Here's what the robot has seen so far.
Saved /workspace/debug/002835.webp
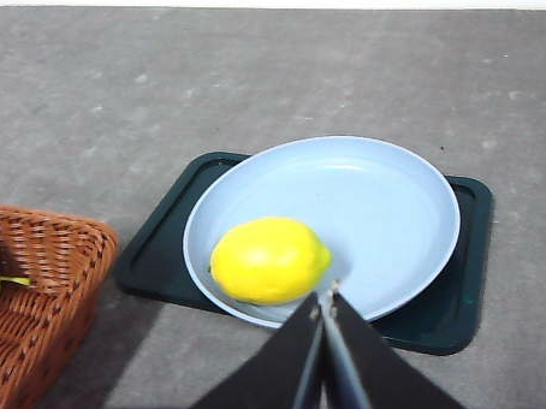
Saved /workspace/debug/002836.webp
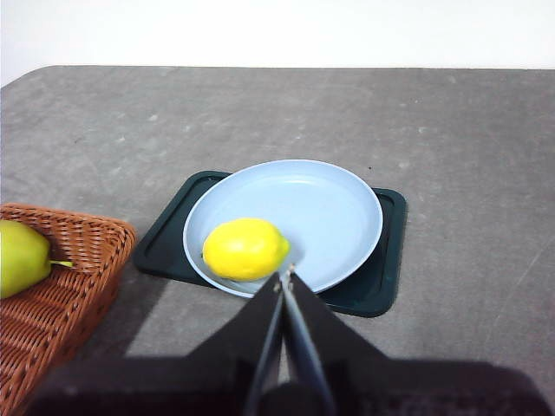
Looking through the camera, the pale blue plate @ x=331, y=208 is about forty-two centimetres away.
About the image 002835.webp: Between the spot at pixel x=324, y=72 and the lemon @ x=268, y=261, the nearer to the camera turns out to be the lemon @ x=268, y=261.
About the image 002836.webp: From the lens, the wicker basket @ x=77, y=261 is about forty-one centimetres away.
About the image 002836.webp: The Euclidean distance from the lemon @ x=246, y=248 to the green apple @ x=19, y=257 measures twenty-two centimetres.
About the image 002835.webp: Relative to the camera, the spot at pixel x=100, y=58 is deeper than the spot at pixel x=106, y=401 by thirty-nine centimetres.
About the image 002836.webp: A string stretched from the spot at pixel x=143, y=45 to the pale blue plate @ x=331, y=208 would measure sixty-two centimetres.
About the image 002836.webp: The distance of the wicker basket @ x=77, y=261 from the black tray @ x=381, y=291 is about thirty-one centimetres.
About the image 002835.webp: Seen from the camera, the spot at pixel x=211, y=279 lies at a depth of thirty-eight centimetres.
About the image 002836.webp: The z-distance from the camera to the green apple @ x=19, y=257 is thirty-six centimetres.
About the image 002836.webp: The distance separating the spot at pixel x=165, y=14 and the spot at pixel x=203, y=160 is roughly thirty-nine centimetres.
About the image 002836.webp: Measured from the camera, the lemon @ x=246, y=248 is thirty-four centimetres away.
